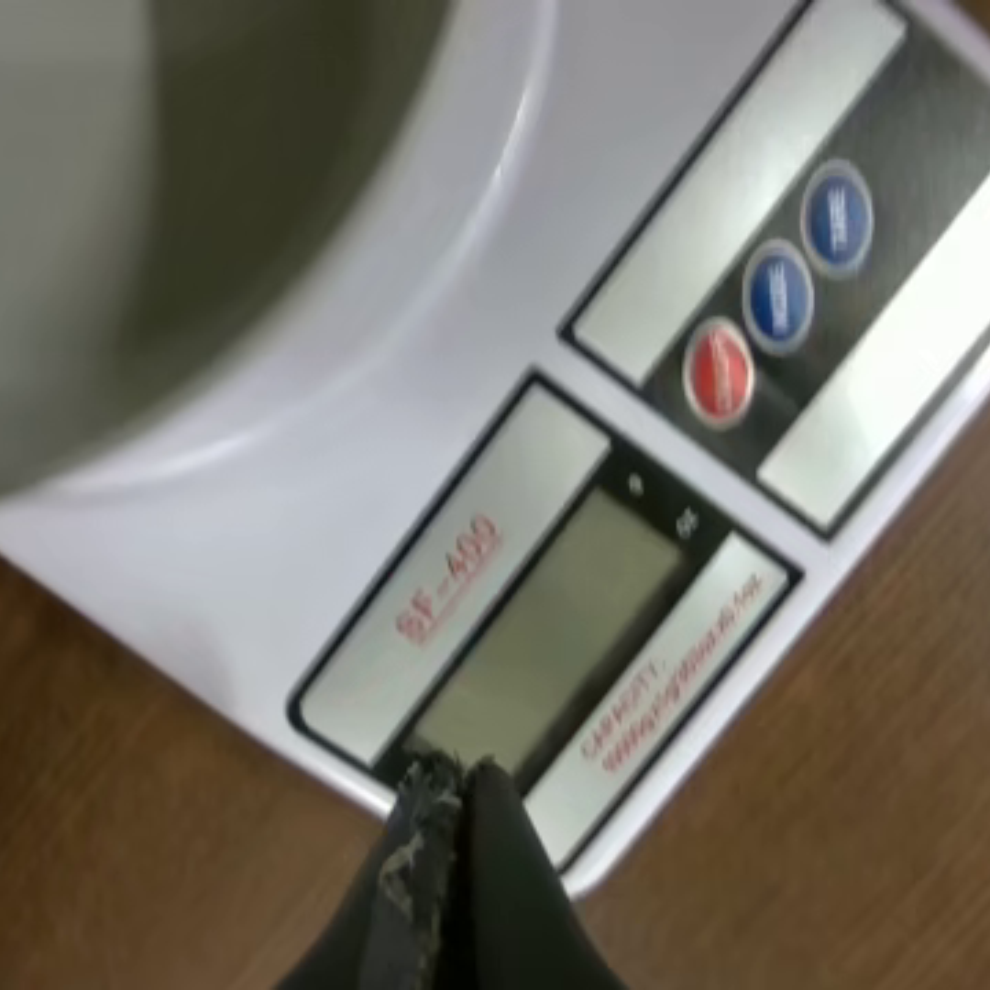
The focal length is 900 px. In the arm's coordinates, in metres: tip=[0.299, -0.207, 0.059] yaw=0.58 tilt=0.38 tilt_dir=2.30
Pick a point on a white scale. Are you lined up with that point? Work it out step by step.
White scale: pixel (485, 537)
Going straight down, the gripper lands at: (490, 683)
Error right in the picture ~ -0.001 m
Error up in the picture ~ 0.024 m
Picture right, in the arm's axes = (cos(yaw), sin(yaw)) = (cos(0.58), sin(0.58)) = (0.836, 0.548)
Picture up, in the arm's axes = (-sin(yaw), cos(yaw)) = (-0.548, 0.836)
Move = error right * picture right + error up * picture up = -0.001 * (0.836, 0.548) + 0.024 * (-0.548, 0.836) = (-0.014, 0.020) m
Goal = tip + move = (0.299, -0.207) + (-0.014, 0.020) = (0.285, -0.187) m
Length of the move = sqrt((-0.014)**2 + 0.020**2) = 0.024 m
Lined up (within 0.02 m)? 0.024 >= 0.02, so no
